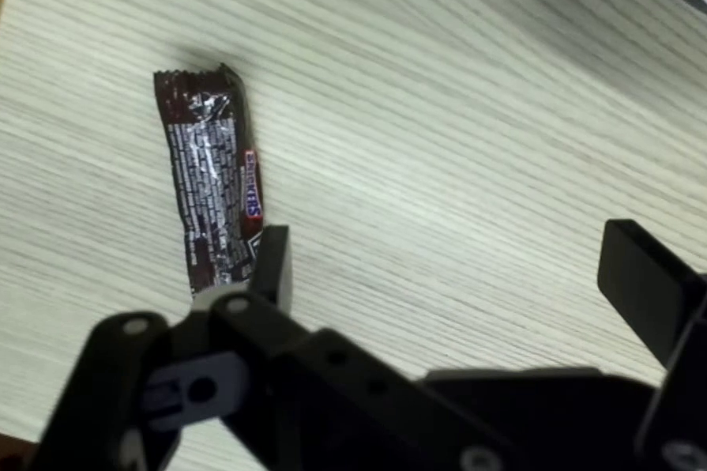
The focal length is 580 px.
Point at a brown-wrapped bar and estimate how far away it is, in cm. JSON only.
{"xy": [201, 96], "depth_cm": 21.0}
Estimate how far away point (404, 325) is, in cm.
28.4
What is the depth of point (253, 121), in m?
0.240
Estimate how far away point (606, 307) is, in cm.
28.9
